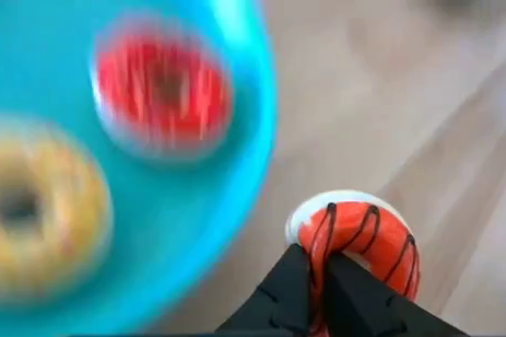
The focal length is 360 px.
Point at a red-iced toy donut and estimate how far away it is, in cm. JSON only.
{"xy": [161, 82], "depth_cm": 12.4}
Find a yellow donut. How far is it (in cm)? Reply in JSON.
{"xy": [23, 202], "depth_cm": 9.6}
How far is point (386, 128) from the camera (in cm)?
20.7
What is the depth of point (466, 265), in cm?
22.1
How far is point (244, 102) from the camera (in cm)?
15.0
